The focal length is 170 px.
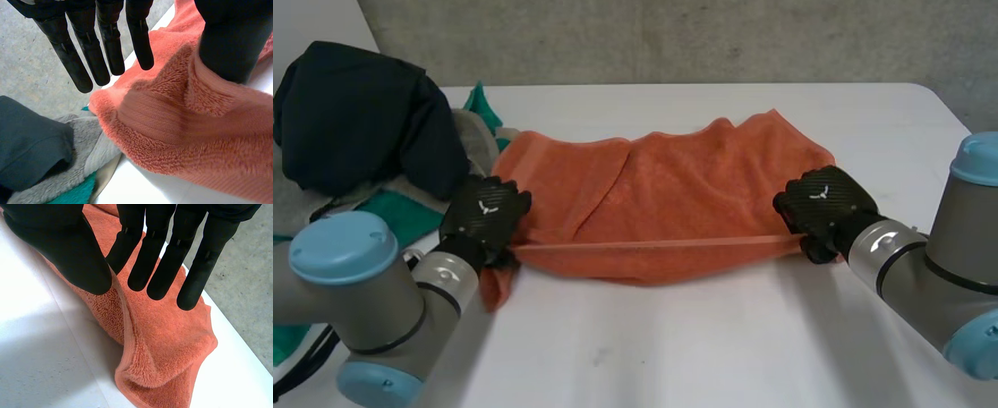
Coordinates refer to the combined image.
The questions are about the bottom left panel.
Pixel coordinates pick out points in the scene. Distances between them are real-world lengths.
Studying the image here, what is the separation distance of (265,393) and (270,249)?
392 millimetres

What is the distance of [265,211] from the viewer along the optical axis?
47.4 cm

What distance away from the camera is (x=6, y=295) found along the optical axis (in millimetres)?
158

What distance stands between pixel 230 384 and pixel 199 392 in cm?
12.2

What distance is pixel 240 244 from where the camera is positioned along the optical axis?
1.710 feet

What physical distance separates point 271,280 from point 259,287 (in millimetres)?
33

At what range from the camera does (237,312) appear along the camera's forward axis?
0.554 meters

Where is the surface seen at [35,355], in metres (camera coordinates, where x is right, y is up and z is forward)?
(-0.085, -0.044, 0.143)

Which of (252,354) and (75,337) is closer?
(75,337)

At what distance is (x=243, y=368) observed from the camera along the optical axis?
16.65 inches

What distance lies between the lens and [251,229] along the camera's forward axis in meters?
0.500

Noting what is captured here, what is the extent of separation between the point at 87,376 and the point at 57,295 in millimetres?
94

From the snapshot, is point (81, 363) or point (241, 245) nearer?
point (81, 363)

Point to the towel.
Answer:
(162, 343)

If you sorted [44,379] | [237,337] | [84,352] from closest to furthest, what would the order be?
[44,379], [84,352], [237,337]

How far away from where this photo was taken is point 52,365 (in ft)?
0.478

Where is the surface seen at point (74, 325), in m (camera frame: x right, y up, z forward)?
(-0.064, -0.022, 0.178)

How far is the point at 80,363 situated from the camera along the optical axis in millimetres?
160
